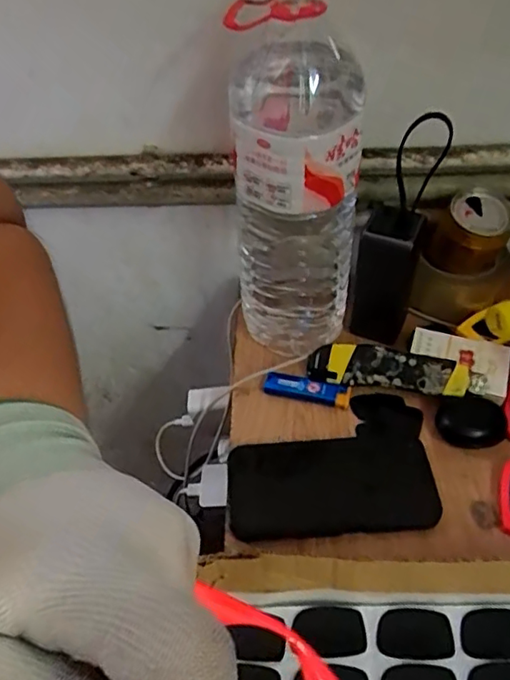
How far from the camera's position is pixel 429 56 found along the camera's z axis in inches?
26.05

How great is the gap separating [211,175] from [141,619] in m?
0.480

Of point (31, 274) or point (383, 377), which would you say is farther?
point (383, 377)

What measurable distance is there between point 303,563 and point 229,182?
1.167 feet

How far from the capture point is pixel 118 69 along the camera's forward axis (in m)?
0.532

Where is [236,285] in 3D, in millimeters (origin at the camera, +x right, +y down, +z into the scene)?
(-23, -65, 683)

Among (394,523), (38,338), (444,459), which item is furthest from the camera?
(444,459)

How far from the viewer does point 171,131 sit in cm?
55.1

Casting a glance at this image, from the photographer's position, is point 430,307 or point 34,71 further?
point 430,307

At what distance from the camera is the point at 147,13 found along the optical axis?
0.490 m

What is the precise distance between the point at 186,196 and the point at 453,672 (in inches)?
17.94

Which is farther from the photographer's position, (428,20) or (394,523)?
(428,20)

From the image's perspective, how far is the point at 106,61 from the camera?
1.739ft

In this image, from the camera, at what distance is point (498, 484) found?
46.3 centimetres

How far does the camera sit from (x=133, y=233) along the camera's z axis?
0.664 meters

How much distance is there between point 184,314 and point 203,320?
0.082ft

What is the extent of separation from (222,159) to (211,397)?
0.241 m

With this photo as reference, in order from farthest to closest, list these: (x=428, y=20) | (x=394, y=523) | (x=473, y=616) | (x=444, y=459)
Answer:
(x=428, y=20) → (x=444, y=459) → (x=394, y=523) → (x=473, y=616)

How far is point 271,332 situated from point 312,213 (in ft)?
0.507

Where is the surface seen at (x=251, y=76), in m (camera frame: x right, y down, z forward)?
(-0.003, -0.194, 0.417)

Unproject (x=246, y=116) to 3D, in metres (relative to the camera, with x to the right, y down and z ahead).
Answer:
(-0.007, -0.165, 0.419)

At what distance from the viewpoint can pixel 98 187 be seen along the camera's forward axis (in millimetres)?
568

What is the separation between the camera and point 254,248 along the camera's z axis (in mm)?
498
